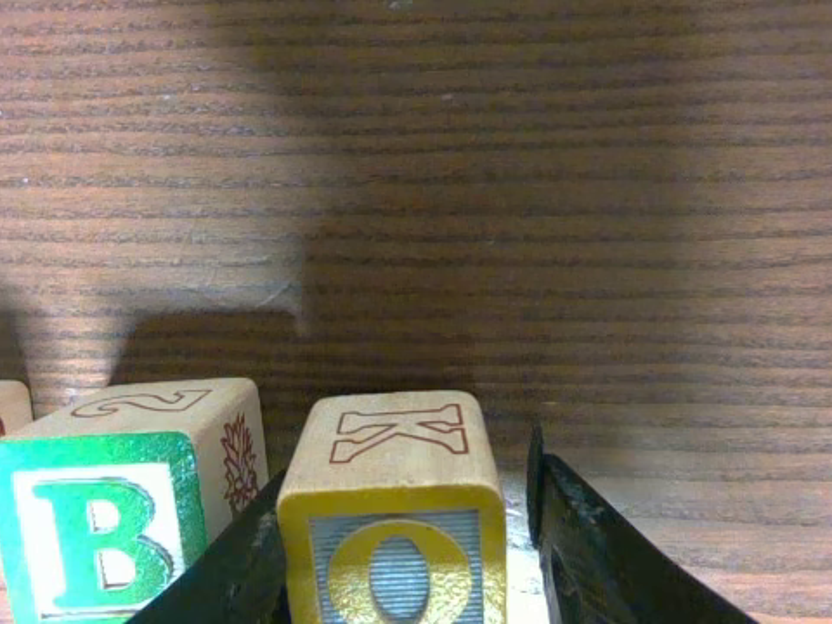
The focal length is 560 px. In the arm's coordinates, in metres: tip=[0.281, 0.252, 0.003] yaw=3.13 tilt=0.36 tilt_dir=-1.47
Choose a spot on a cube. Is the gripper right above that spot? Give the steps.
Cube: pixel (390, 501)
Where the gripper would land: (406, 516)
Error right in the image ≈ -0.001 m
Error up in the image ≈ 0.012 m
Image right, in the arm's axes = (cos(yaw), sin(yaw)) = (cos(3.13), sin(3.13)) = (-1.000, 0.012)
Image up, in the arm's axes = (-sin(yaw), cos(yaw)) = (-0.012, -1.000)
Move = error right · image right + error up · image up = -0.001 · (-1.000, 0.012) + 0.012 · (-0.012, -1.000) = (0.001, -0.012) m
Goal = tip + move = (0.281, 0.252) + (0.001, -0.012) = (0.282, 0.240) m
Distance to move = √(0.001² + (-0.012)²) = 0.012 m
Lined up (within 0.02 m)? 0.012 < 0.02, so yes
